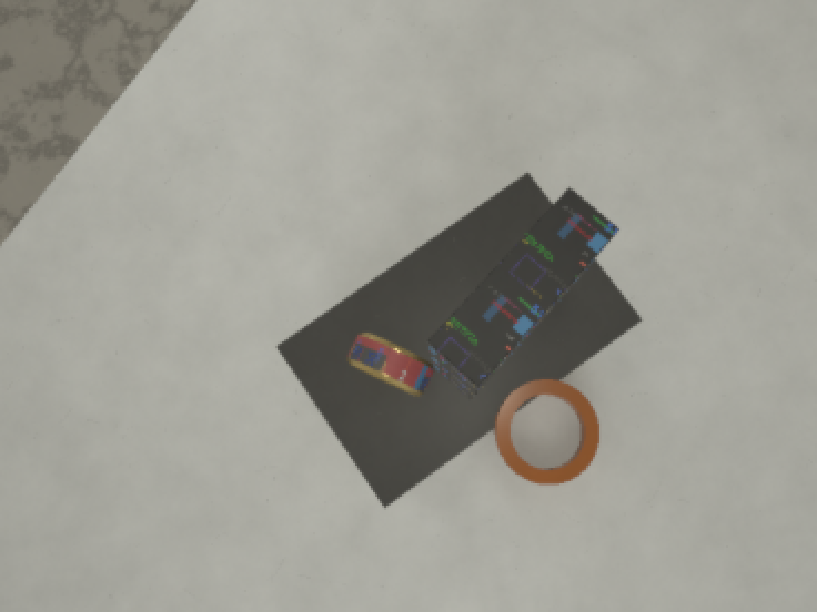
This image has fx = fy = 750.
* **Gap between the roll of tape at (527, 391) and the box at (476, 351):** 27 mm
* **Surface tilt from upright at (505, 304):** 90°
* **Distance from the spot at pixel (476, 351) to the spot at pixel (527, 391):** 232 mm
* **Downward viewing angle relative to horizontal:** 80°
